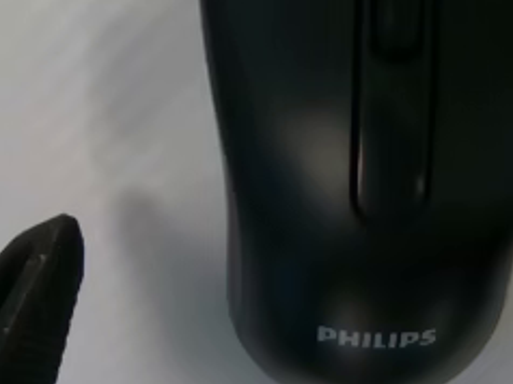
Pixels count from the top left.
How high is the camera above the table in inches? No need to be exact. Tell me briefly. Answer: It's 5 inches up.
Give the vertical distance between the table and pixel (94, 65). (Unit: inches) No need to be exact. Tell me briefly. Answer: Its height is 0 inches.
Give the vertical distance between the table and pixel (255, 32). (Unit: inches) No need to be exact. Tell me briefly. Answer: It's 1 inch up.
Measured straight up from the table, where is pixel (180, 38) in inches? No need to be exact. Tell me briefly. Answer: Its height is 0 inches.
